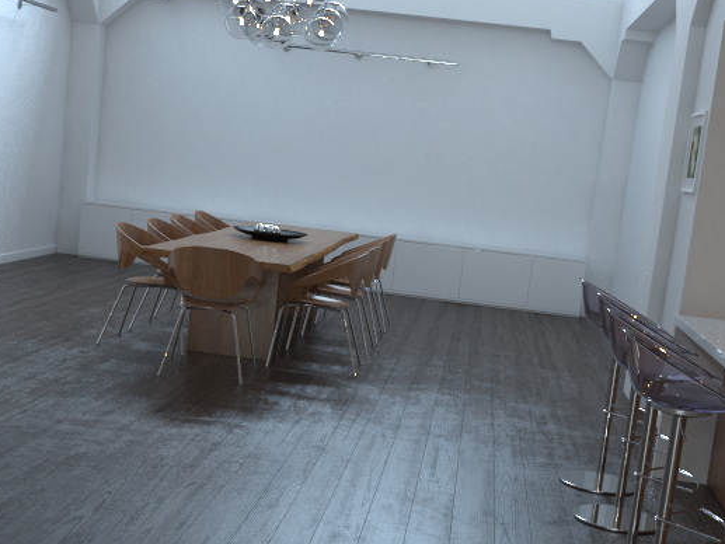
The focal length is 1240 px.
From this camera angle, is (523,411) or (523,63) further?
(523,63)

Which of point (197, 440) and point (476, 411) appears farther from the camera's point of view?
point (476, 411)

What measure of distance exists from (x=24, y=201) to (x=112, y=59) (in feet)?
7.01

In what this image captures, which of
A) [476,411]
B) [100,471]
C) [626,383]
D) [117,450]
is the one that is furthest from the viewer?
[626,383]

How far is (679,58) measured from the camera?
8487 mm

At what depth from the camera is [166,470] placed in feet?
18.2

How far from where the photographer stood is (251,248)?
28.7 feet

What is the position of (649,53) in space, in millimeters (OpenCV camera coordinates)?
(2935, -2215, 12876)

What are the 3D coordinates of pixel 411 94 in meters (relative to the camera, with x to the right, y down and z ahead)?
(0.54, -1.94, 13.88)

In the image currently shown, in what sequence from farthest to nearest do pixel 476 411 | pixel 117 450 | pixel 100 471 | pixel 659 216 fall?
pixel 659 216, pixel 476 411, pixel 117 450, pixel 100 471

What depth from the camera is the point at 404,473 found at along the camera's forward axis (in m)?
5.97

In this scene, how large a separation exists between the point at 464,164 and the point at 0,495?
31.3ft

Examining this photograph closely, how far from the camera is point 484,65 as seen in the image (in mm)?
13771

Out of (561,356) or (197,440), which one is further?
(561,356)

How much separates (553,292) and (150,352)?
6.09 m

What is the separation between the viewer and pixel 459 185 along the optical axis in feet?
45.6

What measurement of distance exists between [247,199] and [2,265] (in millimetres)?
2987

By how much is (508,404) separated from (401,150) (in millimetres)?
6322

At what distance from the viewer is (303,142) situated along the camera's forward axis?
14.0 m

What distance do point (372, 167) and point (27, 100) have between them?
12.3ft

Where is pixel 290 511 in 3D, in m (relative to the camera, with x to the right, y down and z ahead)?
(-0.30, 1.00, 5.14)

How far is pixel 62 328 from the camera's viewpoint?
9044 millimetres

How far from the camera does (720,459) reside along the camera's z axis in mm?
6169
